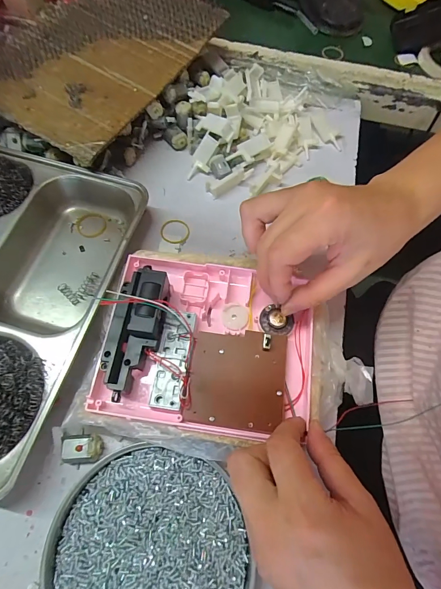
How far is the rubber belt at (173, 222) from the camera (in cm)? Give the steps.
Opposite edges: (160, 232), (190, 232)
Actual span ≈ 3.2 cm
Span in pixels = 190 − 160 = 30 px
Focal length ≈ 330 px
Distance from the camera = focal length × actual span ÷ span in pixels = 330 × 3.2 ÷ 30 = 35.2 cm
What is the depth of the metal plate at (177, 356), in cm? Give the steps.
Opposite edges: (183, 312), (164, 409)
Actual span ≈ 7.7 cm
Span in pixels = √((183 − 164)² + (409 − 312)²) = 99 px
Distance from the camera = focal length × actual span ÷ span in pixels = 330 × 7.7 ÷ 99 = 25.7 cm
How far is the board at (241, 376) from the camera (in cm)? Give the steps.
Opposite edges: (188, 384), (285, 383)
Actual span ≈ 7.5 cm
Span in pixels = √((285 − 188)² + (384 − 383)²) = 97 px
Distance from the camera = focal length × actual span ÷ span in pixels = 330 × 7.5 ÷ 97 = 25.5 cm
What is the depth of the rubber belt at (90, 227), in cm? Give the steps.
Opposite edges: (74, 224), (107, 224)
Actual span ≈ 3.4 cm
Span in pixels = 107 − 74 = 33 px
Distance from the camera = focal length × actual span ÷ span in pixels = 330 × 3.4 ÷ 33 = 34.0 cm
